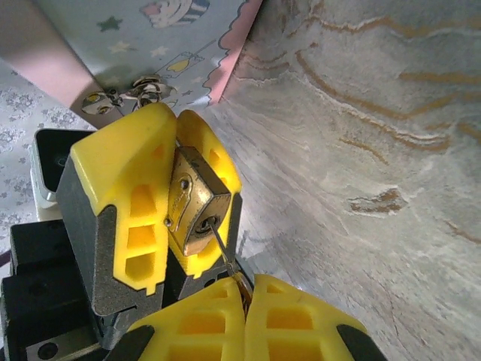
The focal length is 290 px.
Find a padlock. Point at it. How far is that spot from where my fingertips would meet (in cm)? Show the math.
Where the fingertips would meet: pixel (244, 292), depth ≈ 9.3 cm
Padlock: pixel (192, 198), depth ≈ 9.5 cm
Ahead = object depth − fingertip depth = 9.5 − 9.3 = 0.2 cm
Right of the fingertips ≈ -1.7 cm
Down from the fingertips ≈ -3.0 cm
Distance = √(ahead² + right² + down²) = √(0.2² + (-1.7)² + (-3.0)²) = 3.5 cm
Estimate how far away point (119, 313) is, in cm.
10.1
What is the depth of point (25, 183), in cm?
65.1
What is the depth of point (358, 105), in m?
0.072
